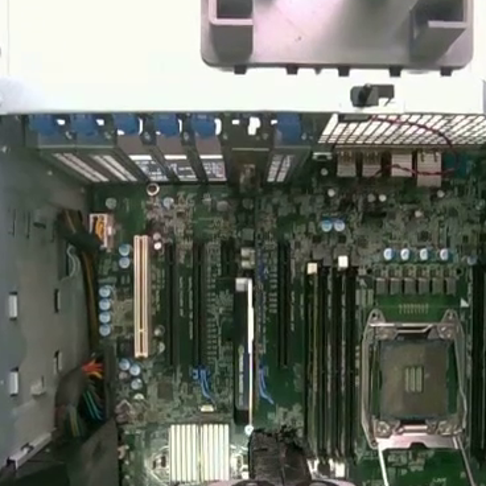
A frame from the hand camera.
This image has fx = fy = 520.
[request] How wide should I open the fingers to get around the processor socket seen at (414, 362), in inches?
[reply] 3.0
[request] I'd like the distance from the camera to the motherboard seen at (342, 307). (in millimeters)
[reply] 380
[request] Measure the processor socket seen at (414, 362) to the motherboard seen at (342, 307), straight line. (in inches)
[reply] 2.6
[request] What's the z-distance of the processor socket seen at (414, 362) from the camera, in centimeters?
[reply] 38.2
